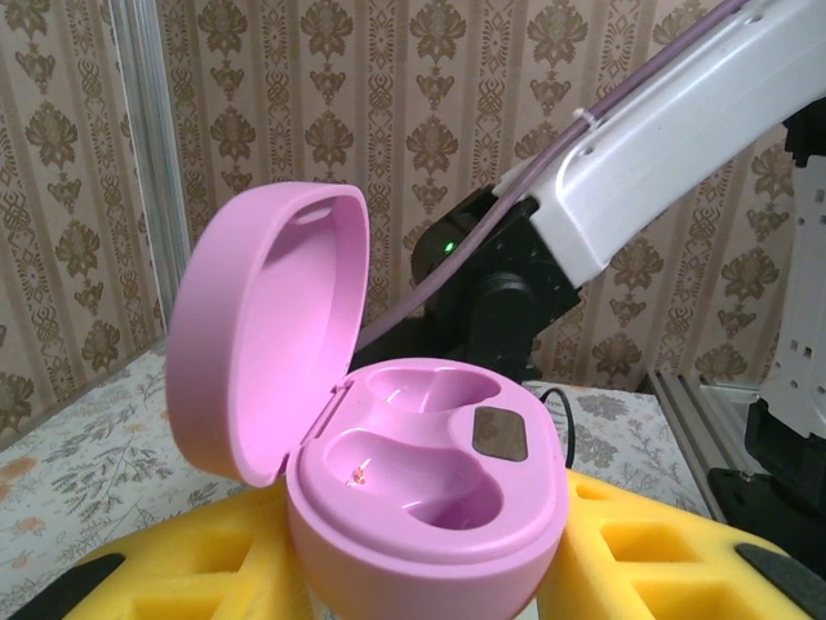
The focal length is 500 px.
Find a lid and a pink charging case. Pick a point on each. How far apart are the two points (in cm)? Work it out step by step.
Lid: pixel (265, 323), depth ≈ 8.7 cm
Pink charging case: pixel (422, 468), depth ≈ 8.0 cm
Difference in the image plane ≈ 3.6 cm
Depth difference = 8.7 − 8.0 = 0.7 cm
Distance = √(difference in the image plane² + depth difference²) = √(3.6² + 0.7²) = 3.7 cm
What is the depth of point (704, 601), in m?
0.063
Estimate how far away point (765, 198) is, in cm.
60.7
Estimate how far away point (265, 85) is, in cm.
66.6
